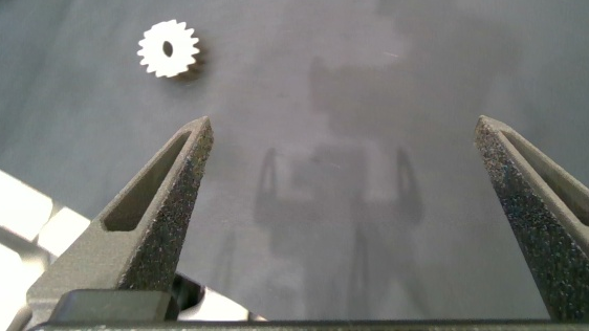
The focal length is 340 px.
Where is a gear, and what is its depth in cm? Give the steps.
Location: (168, 51)
Edge pixels: (143, 57), (199, 38)
Size in the image = √((199 - 143)² + (57 - 38)²) = 59 px
True size ≈ 4.6 cm
Depth = focal length · true size / size in the image = 340 · 4.6 / 59 = 26.5 cm
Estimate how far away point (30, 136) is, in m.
0.291
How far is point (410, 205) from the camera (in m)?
0.269
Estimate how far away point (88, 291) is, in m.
0.061
